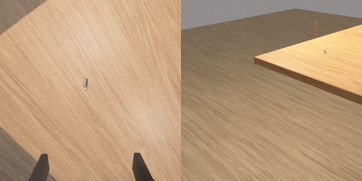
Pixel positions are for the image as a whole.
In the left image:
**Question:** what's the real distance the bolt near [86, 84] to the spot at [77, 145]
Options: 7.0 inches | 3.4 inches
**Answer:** 7.0 inches

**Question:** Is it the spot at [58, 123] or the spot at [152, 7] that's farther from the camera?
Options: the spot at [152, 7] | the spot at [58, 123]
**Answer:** the spot at [58, 123]

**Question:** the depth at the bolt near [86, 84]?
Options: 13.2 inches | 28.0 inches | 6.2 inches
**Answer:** 13.2 inches

